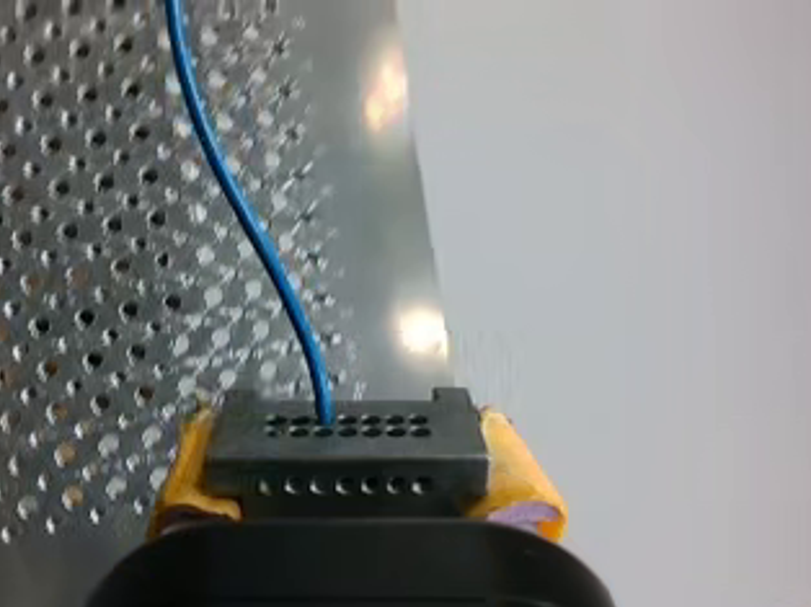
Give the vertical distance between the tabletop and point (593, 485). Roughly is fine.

0.00 m.

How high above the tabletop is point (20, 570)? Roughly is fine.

0.02 m.

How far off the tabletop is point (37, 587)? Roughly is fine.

0.02 m.

